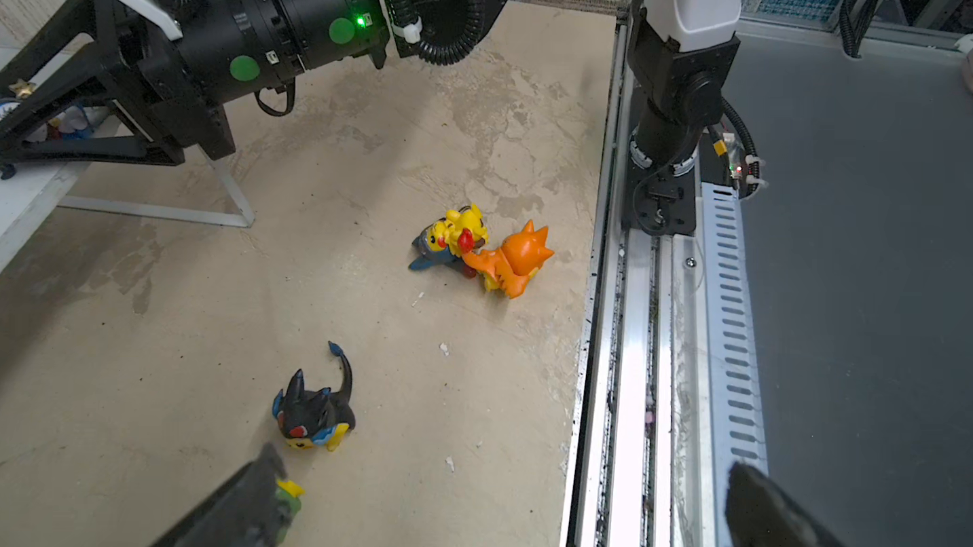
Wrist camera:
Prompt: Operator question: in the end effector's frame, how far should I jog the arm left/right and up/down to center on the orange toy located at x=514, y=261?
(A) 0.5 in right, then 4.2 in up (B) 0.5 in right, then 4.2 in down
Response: B

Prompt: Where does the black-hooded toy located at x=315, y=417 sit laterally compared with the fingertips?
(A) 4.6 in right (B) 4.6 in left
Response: B

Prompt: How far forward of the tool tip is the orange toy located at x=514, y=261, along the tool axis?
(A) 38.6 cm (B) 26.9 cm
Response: B

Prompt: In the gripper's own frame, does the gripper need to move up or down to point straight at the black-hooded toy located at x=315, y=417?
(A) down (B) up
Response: A

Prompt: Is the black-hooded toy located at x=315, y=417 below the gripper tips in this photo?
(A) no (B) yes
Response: A

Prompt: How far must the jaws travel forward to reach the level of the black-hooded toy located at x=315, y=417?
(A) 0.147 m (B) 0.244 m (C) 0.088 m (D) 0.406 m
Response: A

